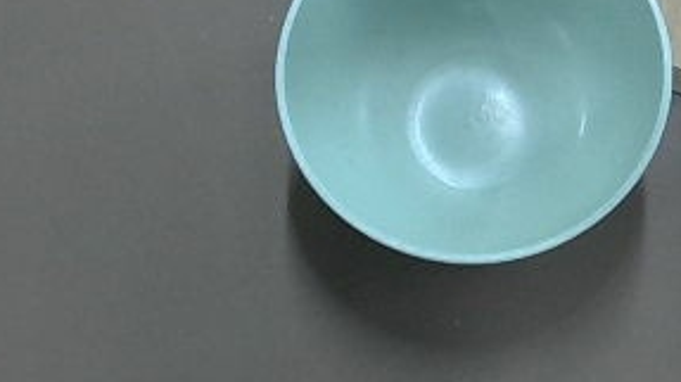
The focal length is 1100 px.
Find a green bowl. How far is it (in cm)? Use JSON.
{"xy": [475, 62], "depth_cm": 42.3}
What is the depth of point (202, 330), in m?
0.415
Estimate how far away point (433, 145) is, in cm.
41.7
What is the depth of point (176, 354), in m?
0.414
